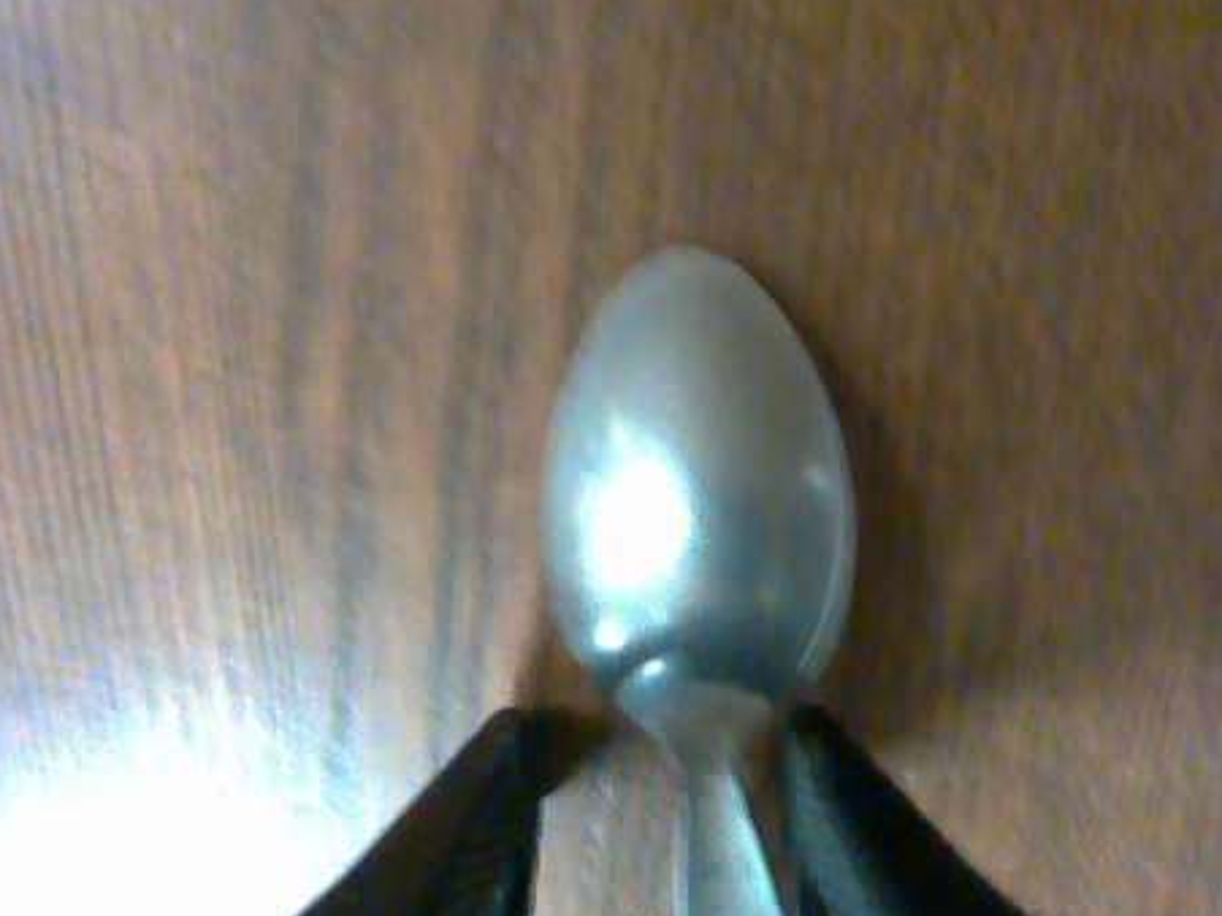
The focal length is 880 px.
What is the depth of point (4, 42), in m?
0.079
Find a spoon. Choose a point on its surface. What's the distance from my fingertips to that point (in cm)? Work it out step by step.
Where the fingertips would meet: at (659, 751), depth ≈ 9.5 cm
Spoon: at (700, 483), depth ≈ 8.1 cm
Forward = object depth - fingertip depth = 8.1 - 9.5 = -1.4 cm
Right of the fingertips ≈ 0.4 cm
Down from the fingertips ≈ -3.0 cm
Distance = √(forward² + right² + down²) = √((-1.4)² + 0.4² + (-3.0)²) = 3.3 cm
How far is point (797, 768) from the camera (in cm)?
8.4
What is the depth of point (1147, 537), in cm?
9.3
